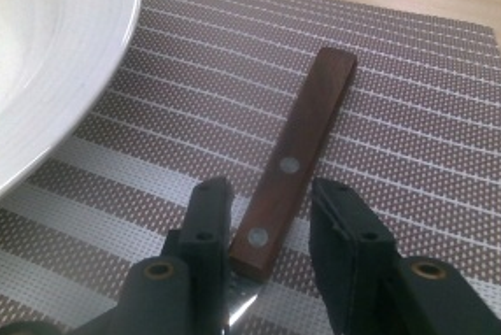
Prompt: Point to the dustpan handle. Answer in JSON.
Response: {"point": null}

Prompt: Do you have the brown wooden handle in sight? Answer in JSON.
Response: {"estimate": true}

